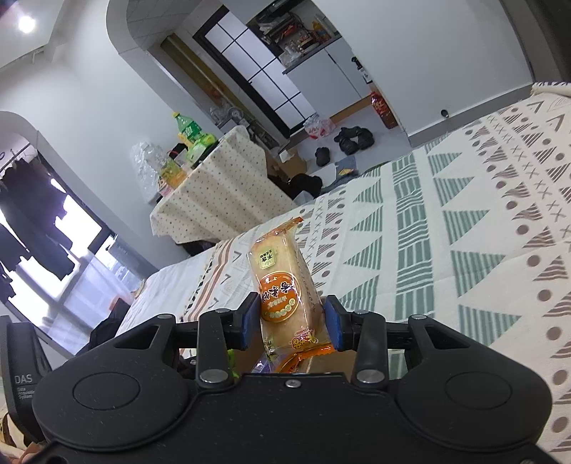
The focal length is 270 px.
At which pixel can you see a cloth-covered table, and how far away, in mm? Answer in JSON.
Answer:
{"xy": [218, 193], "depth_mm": 928}

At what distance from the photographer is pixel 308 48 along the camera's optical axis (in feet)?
6.941

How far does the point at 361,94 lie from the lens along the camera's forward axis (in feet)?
7.245

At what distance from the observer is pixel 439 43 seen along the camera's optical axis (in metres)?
0.902

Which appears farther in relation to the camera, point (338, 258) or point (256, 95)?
point (256, 95)

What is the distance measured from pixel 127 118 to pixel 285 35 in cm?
183.6

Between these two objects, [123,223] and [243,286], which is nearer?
[243,286]

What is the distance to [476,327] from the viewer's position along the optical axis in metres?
0.211

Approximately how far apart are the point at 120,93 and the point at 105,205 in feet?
2.583

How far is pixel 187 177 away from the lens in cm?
86.4

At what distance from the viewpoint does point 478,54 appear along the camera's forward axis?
2.789 ft

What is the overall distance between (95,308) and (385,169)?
9.304ft

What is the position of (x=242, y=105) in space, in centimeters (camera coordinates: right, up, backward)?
(-62.1, 159.8, -298.5)

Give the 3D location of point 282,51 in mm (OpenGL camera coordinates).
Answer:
(-112, 1998, -2412)

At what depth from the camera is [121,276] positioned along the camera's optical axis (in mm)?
2355

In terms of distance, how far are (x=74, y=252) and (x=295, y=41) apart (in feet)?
10.359

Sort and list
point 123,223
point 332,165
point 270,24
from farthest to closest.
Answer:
1. point 270,24
2. point 332,165
3. point 123,223

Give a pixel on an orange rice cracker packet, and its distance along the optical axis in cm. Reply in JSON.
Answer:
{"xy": [282, 286], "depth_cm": 13.2}

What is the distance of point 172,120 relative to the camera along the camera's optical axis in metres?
1.532

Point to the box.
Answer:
(246, 357)
